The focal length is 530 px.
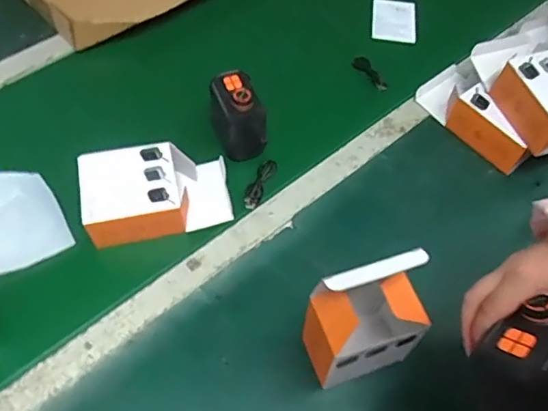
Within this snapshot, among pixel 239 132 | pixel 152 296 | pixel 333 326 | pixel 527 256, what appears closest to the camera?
pixel 527 256

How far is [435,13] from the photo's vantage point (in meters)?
1.417

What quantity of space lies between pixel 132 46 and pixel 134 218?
12.23 inches

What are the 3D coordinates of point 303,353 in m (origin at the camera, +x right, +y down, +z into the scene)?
(0.032, 0.164, 0.588)

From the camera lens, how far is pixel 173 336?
57.8 cm

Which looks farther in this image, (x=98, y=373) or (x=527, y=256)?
(x=98, y=373)

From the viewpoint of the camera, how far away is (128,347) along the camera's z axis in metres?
0.571

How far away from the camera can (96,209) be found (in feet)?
1.987

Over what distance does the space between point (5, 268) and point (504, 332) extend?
528mm

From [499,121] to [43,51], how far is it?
2.150 feet

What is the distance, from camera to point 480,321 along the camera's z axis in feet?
1.338

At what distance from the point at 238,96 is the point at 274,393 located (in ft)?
1.156

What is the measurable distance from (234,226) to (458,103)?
34.6 centimetres

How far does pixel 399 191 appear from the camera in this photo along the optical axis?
2.280ft

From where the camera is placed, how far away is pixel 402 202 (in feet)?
2.268

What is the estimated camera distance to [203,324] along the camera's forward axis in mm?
591

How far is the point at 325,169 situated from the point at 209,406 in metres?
0.333

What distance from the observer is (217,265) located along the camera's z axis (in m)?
0.641

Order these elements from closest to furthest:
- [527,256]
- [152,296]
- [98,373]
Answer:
[527,256], [98,373], [152,296]

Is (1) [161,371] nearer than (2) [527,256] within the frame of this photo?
No

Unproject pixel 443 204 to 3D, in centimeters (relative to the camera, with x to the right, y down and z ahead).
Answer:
(22.3, -0.1, 70.0)

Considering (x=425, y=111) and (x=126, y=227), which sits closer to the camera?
(x=126, y=227)

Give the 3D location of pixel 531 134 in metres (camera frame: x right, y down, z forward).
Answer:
(0.314, -0.086, 0.647)
